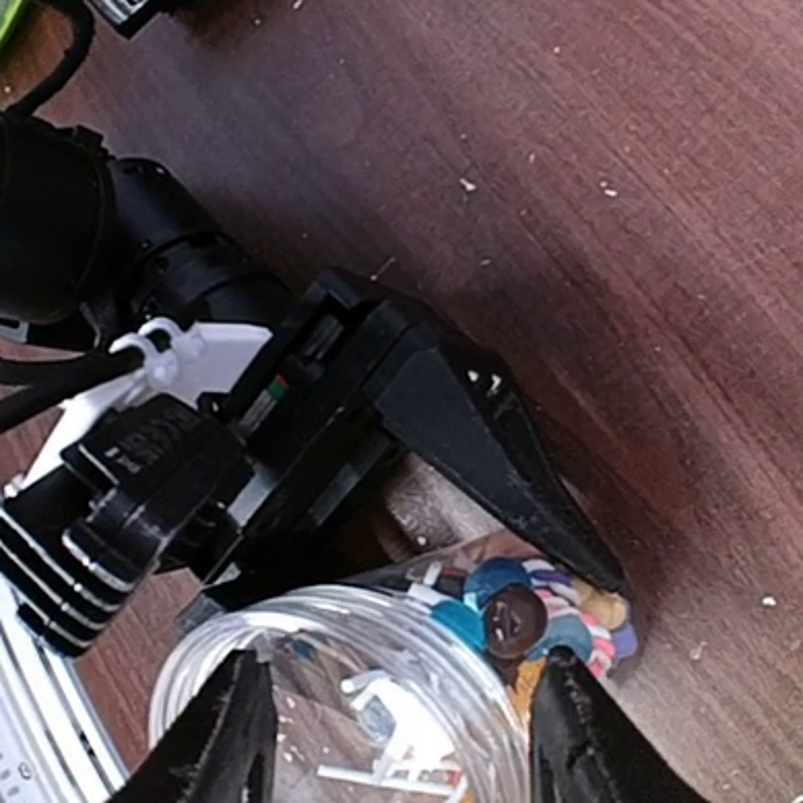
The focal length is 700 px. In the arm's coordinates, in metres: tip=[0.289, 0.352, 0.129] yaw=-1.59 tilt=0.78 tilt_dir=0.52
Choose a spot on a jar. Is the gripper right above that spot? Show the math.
Jar: pixel (407, 667)
Where the gripper would land: (488, 629)
Error right in the picture ≈ -0.004 m
Error up in the picture ≈ -0.001 m
Picture right, in the arm's axes = (cos(yaw), sin(yaw)) = (cos(-1.59), sin(-1.59)) = (-0.019, -1.000)
Picture up, in the arm's axes = (-sin(yaw), cos(yaw)) = (1.000, -0.019)
Move = error right × picture right + error up × picture up = -0.004 × (-0.019, -1.000) + (-0.001) × (1.000, -0.019) = (-0.001, 0.004) m
New position = tip + move = (0.289, 0.352) + (-0.001, 0.004) = (0.288, 0.356) m
Length of the move = √((-0.001)² + 0.004²) = 0.004 m
Lined up (within 0.02 m)? 0.004 < 0.02, so yes
